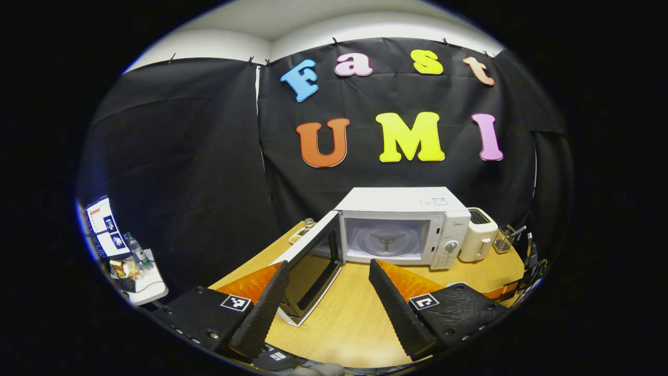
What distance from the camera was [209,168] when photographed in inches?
26.97

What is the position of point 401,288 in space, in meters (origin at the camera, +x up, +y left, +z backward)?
(-0.076, -0.047, -0.089)

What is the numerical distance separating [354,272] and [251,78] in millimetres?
1302

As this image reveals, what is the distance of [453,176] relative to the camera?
0.669m

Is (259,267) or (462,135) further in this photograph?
(462,135)

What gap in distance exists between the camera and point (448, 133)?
642 mm

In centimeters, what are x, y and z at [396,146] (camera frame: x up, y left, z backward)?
(24.6, -31.3, -74.6)

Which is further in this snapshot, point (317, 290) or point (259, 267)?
point (259, 267)

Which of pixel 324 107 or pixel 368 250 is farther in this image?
pixel 324 107

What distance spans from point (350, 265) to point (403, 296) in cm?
49.0

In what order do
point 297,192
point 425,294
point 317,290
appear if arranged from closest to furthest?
point 425,294 < point 317,290 < point 297,192

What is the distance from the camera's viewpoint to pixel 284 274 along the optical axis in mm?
124

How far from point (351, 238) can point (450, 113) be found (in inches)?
32.97

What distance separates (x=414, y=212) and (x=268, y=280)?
0.382 metres

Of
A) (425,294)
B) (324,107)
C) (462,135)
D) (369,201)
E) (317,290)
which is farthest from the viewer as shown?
(324,107)

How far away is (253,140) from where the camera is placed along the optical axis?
849mm

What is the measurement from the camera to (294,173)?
0.909 meters

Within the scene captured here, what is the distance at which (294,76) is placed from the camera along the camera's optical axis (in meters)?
0.770

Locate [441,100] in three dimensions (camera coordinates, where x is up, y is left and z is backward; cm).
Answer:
(53.1, -56.2, -60.4)

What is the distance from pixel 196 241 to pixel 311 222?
0.727 m

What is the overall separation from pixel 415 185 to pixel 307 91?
32.90 inches

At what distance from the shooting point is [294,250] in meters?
0.295

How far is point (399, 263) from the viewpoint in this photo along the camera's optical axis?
0.458m
